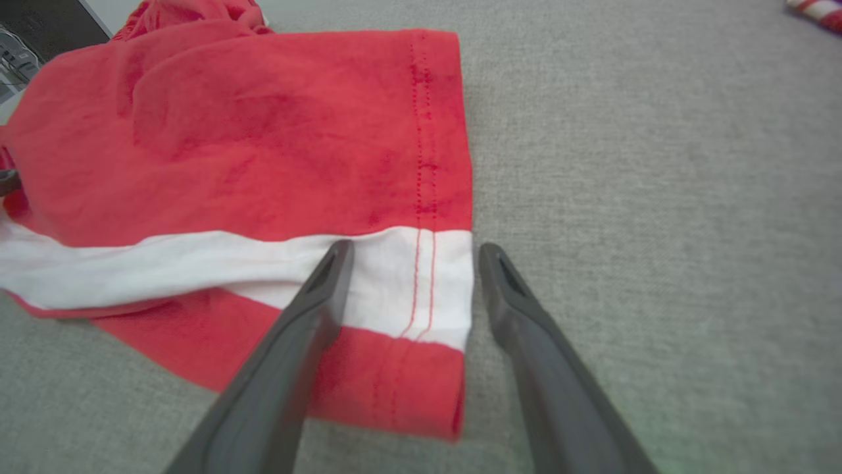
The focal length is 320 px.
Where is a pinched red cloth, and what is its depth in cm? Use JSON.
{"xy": [220, 143], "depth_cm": 13.2}
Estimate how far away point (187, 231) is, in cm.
11.1
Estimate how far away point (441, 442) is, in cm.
7.7
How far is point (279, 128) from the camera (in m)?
0.12
